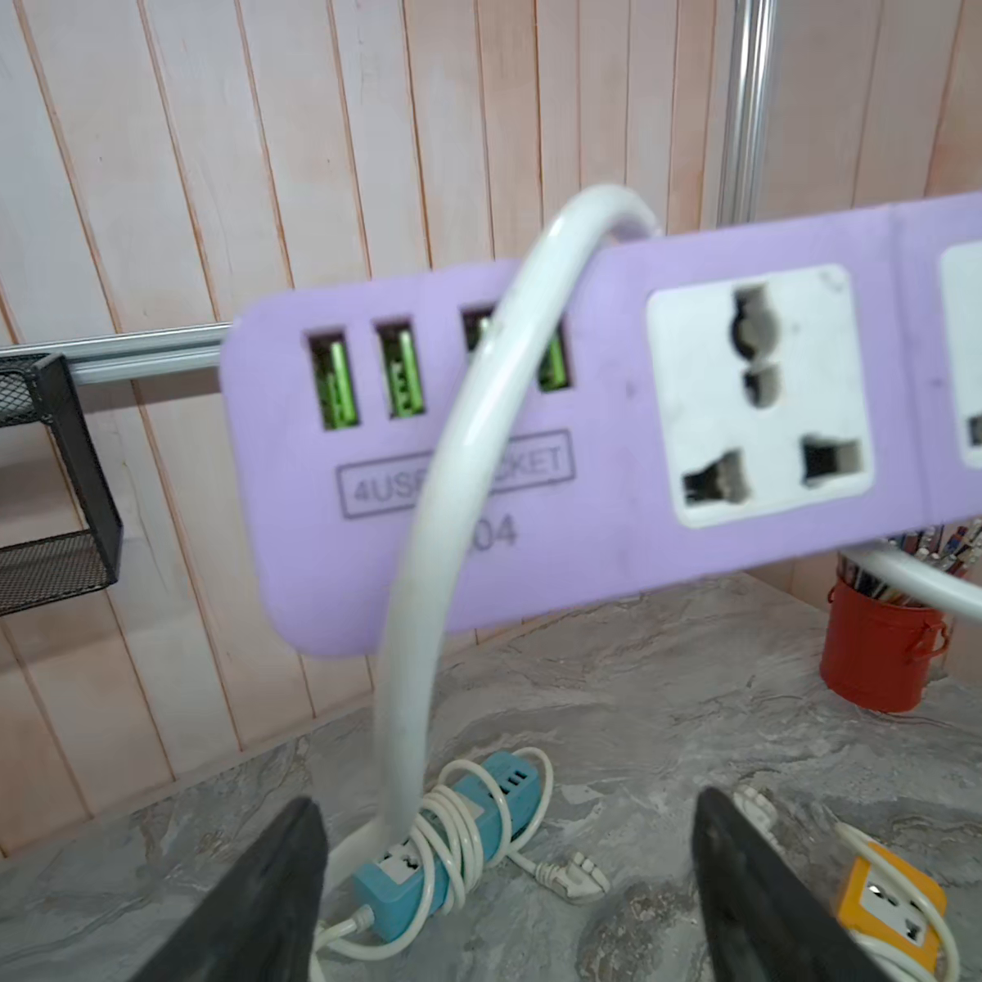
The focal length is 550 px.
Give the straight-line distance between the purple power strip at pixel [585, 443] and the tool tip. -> 61 mm.
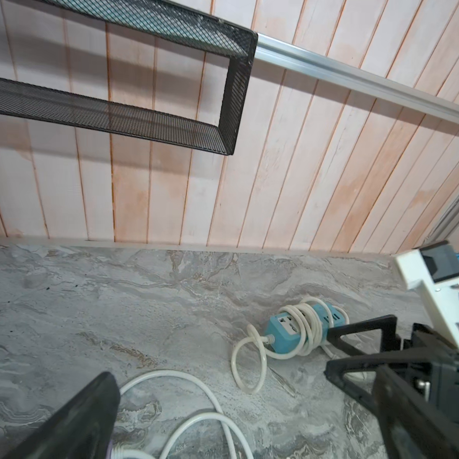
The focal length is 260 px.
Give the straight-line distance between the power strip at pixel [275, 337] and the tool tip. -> 315 mm.
